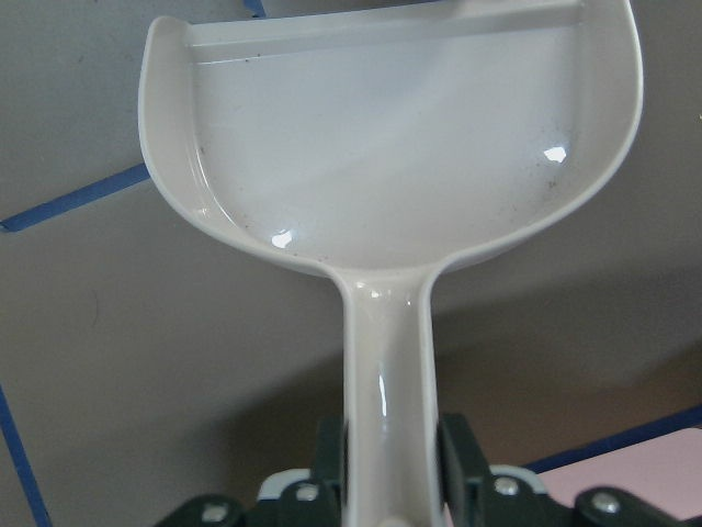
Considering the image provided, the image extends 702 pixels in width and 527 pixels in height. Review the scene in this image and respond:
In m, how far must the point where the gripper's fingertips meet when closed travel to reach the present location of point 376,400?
0.015

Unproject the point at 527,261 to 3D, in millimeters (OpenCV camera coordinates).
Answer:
(96, -1, 281)

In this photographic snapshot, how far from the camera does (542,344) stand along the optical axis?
0.282 metres

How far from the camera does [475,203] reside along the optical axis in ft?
0.807

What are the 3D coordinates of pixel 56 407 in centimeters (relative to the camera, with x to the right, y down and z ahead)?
(-18.5, 9.0, 31.7)

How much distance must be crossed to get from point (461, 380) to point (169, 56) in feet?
0.758

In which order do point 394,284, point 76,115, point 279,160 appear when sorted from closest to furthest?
point 394,284 → point 279,160 → point 76,115

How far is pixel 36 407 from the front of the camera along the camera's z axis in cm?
31.8

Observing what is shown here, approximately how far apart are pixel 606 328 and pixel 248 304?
20.1 cm

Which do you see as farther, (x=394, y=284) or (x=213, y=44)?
(x=213, y=44)

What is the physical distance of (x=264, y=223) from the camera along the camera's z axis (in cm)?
25.1

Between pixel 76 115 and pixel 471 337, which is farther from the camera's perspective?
pixel 76 115

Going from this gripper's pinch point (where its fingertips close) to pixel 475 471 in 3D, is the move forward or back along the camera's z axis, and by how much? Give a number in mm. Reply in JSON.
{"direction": "back", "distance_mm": 38}

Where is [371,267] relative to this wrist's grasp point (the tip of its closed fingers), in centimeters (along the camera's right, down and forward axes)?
(-0.3, -5.6, 7.6)

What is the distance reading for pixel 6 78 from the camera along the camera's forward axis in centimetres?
31.2

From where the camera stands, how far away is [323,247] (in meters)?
0.242

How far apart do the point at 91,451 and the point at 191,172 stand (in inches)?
7.57

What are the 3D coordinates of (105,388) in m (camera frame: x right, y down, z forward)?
(-0.152, 0.076, 0.312)

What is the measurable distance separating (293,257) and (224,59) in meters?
0.140

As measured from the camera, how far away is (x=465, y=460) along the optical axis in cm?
12.8

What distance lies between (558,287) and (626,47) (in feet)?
0.400

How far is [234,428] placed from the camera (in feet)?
0.996

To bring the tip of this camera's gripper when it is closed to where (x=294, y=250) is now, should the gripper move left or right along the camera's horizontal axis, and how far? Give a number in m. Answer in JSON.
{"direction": "left", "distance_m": 0.039}

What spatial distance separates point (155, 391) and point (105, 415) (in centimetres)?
3.6

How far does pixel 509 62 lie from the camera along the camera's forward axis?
25.7 cm

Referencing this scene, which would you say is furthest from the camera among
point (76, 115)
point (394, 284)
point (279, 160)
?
point (76, 115)

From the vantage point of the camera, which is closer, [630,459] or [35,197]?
[630,459]
